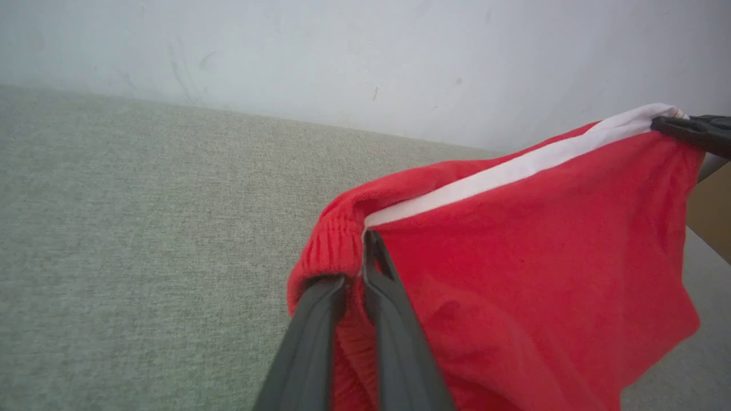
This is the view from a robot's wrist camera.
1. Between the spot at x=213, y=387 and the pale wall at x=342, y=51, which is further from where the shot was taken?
the pale wall at x=342, y=51
